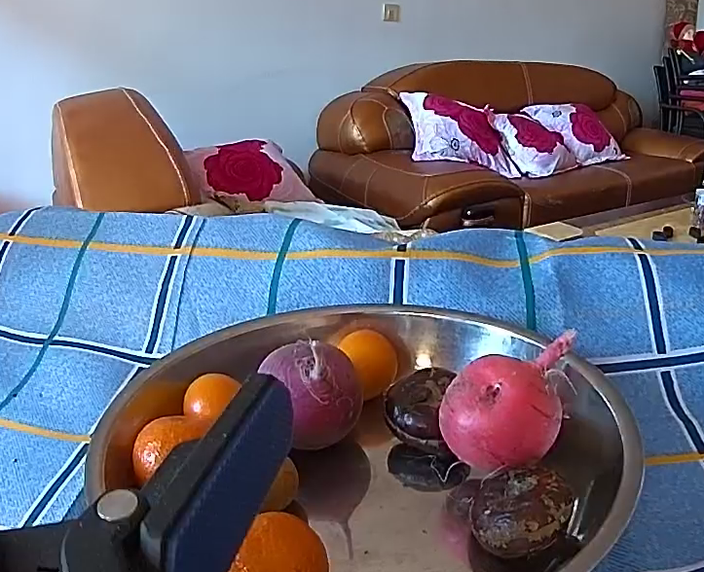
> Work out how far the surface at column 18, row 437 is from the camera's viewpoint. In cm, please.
29.0cm
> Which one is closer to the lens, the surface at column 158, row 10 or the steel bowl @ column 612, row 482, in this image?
The steel bowl @ column 612, row 482
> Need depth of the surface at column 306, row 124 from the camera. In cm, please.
274.1cm
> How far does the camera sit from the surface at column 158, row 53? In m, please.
2.320m
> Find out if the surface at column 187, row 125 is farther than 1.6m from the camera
Yep
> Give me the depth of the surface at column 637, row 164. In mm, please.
2768mm
